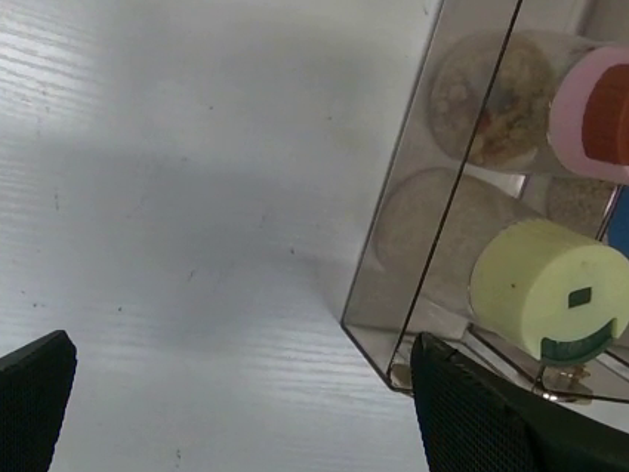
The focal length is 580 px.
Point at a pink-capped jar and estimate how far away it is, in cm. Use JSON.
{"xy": [625, 114], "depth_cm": 17.9}
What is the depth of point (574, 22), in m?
0.280
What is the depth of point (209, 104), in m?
0.254
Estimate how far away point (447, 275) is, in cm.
23.9
